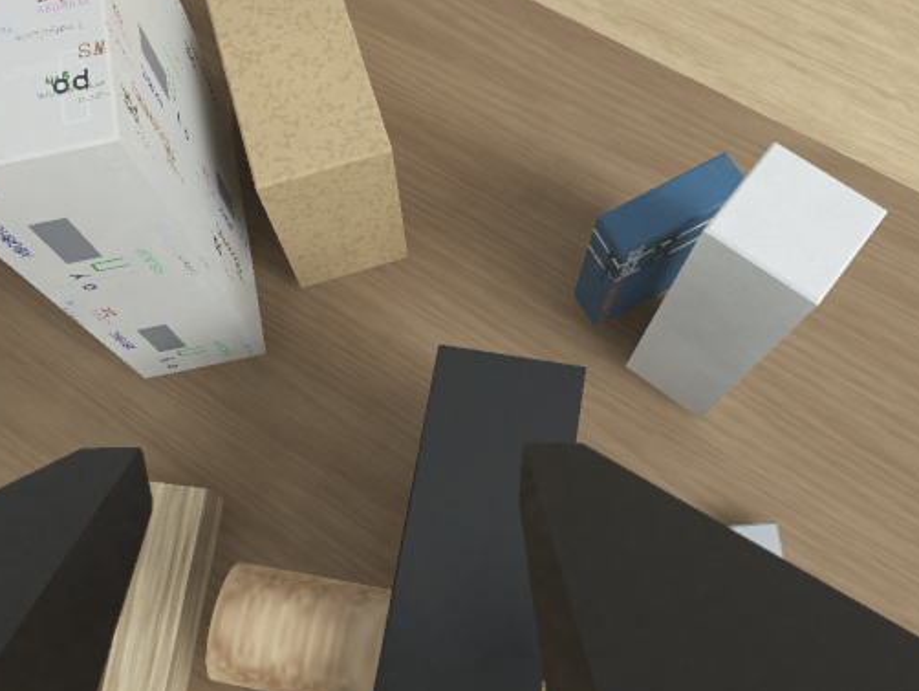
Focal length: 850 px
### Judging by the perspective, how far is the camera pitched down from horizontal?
roughly 70°

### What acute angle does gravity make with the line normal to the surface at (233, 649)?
roughly 25°

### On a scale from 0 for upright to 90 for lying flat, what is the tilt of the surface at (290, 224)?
roughly 0°

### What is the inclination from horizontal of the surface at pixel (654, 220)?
roughly 0°

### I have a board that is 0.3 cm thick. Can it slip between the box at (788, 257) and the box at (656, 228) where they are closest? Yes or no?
yes

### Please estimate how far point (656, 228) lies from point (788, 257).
roughly 5.7 cm

